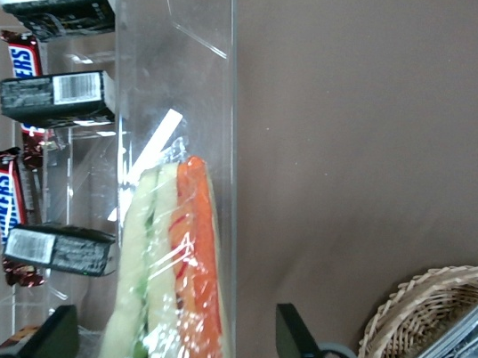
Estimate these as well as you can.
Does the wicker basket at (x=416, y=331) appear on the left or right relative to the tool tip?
Right.
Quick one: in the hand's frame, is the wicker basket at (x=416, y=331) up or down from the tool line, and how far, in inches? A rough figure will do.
Down: 4 inches.
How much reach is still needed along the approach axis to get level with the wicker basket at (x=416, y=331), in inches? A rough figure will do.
7 inches.
